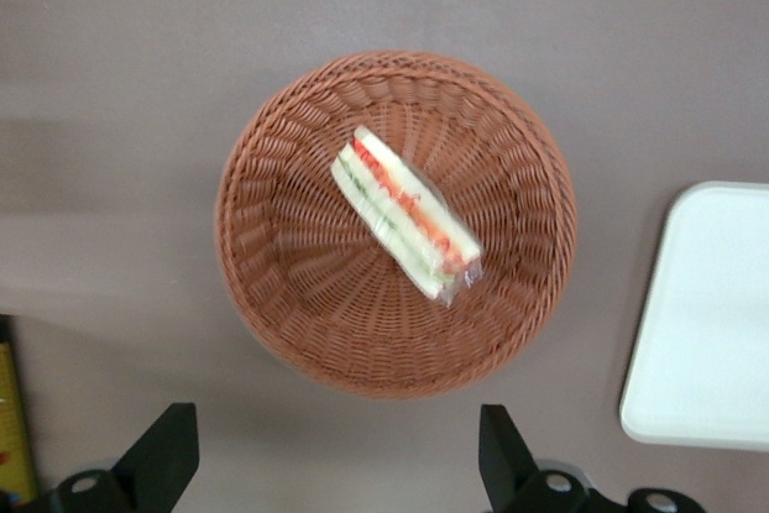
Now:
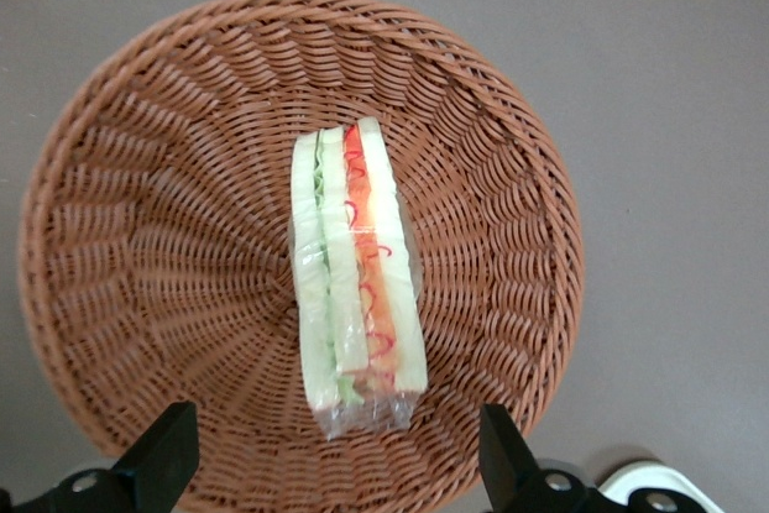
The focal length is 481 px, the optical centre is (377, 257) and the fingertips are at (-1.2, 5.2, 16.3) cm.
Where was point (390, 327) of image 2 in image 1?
[442, 235]
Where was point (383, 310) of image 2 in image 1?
[434, 229]
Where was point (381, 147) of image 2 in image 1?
[377, 140]
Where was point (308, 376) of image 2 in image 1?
[421, 283]
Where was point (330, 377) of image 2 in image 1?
[431, 279]
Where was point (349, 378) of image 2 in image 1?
[440, 273]
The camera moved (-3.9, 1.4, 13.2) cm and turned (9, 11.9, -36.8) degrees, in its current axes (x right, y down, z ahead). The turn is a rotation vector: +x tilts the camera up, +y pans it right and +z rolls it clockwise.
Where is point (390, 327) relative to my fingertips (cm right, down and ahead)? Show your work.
Match in image 1: (442, 235)
Lens distortion: small
Without the rotation = (442, 235) rotated by (-9, -11.9, 36.8) degrees = (325, 318)
Shift in x = 325 - 390 = -65 px
Pixels from centre = 325 - 377 = -52 px
Depth = (focal length * move right - pixels from centre * move ahead) / shift = (481 * (-3.9) - (-52) * 13.2) / (-65) = (-1875.9 - (-686.4)) / (-65) = -1189.5 / (-65) = 18.3 cm
Right of the camera = (x - centre x) * depth / focal length = (390 - 377) * 18.3 / 481 = 0.5 cm
Down from the camera = (y - centre y) * depth / focal length = (327 - 257) * 18.3 / 481 = 2.7 cm
From the fingertips = (right, down, depth) - fingertips = (0.5, 2.7, 18.3) - (-1.2, 5.2, 16.3) = (1.7, -2.5, 2.0) cm
Would closing now pinch that exact spot? no
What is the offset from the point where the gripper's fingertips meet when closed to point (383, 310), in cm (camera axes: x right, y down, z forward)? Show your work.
Match in image 1: (434, 229)
Lens distortion: small
Without the rotation = (434, 229) rotated by (-9, -11.9, 36.8) degrees = (322, 309)
Shift in x = 322 - 383 = -61 px
Pixels from centre = 322 - 377 = -55 px
Depth = (focal length * move right - pixels from centre * move ahead) / shift = (481 * (-3.9) - (-55) * 13.2) / (-61) = (-1875.9 - (-726)) / (-61) = -1149.9 / (-61) = 18.9 cm
Right of the camera = (x - centre x) * depth / focal length = (383 - 377) * 18.9 / 481 = 0.2 cm
Down from the camera = (y - centre y) * depth / focal length = (310 - 257) * 18.9 / 481 = 2.1 cm
From the fingertips = (right, down, depth) - fingertips = (0.2, 2.1, 18.9) - (-1.2, 5.2, 16.3) = (1.4, -3.1, 2.6) cm
Would closing now pinch that exact spot? no
